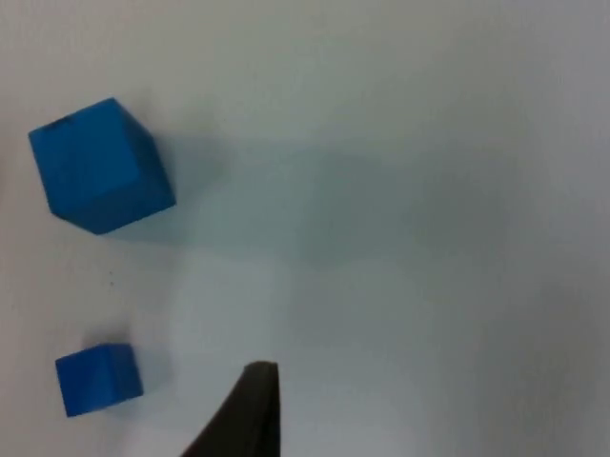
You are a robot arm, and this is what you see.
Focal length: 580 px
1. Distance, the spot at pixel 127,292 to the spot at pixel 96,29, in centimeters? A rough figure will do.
17 cm.
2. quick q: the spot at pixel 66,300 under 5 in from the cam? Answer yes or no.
No.
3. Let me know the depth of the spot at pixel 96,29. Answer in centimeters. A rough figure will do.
37 cm.
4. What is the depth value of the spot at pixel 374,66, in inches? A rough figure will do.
13 in.
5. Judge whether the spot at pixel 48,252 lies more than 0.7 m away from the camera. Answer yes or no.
No.
